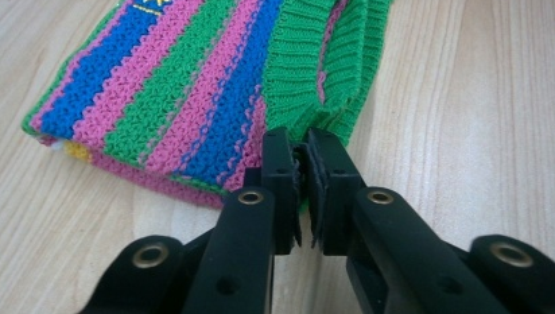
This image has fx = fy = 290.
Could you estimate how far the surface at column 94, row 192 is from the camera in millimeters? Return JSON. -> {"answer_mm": 127}
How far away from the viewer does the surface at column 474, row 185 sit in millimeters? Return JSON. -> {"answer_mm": 110}
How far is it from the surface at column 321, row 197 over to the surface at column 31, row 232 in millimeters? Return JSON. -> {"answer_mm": 126}
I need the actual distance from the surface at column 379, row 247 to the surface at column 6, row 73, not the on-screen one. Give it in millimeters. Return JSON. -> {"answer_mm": 223}
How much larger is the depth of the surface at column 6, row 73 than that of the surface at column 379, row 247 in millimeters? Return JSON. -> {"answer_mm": 111}
